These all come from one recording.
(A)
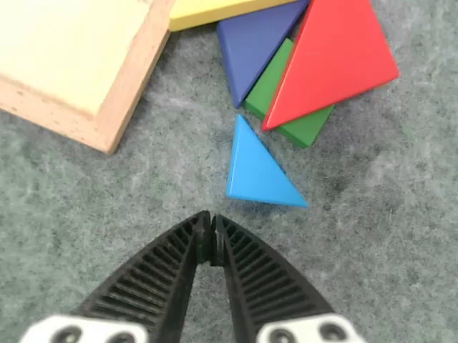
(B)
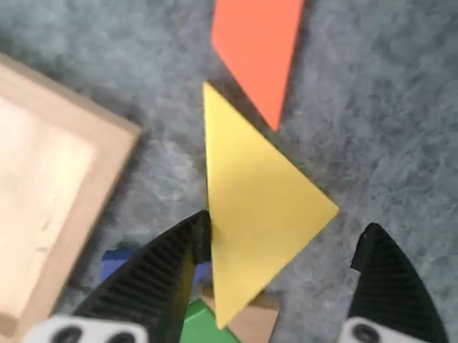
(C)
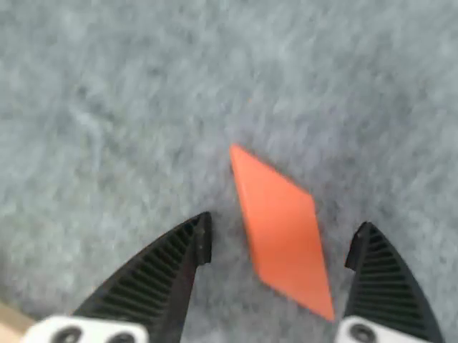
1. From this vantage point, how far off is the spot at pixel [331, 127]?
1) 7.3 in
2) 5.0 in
2
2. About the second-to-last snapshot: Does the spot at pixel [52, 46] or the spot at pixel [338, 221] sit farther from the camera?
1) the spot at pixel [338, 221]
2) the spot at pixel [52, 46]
1
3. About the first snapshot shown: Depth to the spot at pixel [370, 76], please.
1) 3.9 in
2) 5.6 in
2
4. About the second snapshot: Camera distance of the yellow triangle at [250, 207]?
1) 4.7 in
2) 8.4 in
1
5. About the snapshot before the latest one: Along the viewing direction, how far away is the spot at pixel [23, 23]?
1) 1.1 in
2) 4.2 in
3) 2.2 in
2
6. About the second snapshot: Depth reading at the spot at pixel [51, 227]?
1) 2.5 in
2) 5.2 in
2
